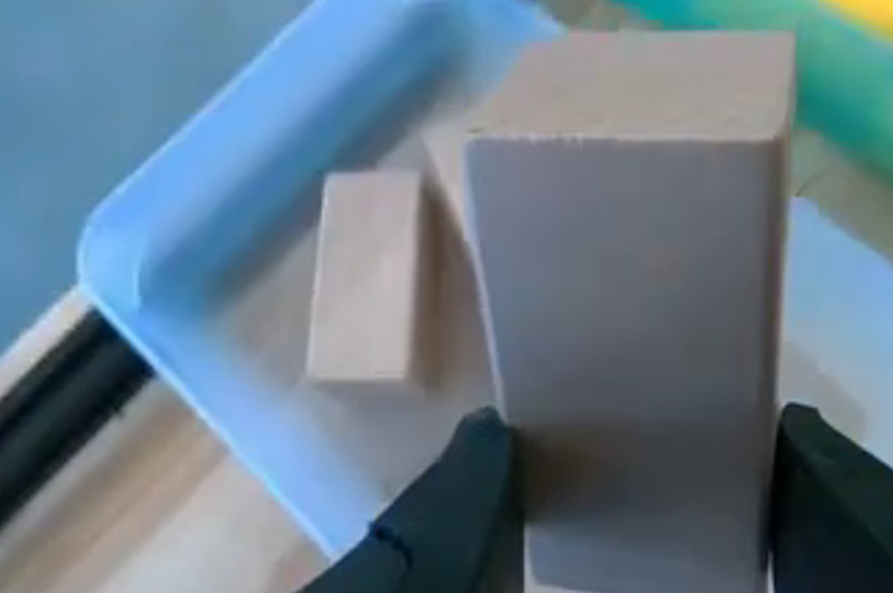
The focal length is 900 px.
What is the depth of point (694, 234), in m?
0.077
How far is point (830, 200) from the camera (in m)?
0.262
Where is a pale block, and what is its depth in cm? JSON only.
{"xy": [636, 120], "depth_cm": 7.7}
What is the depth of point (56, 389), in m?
0.265
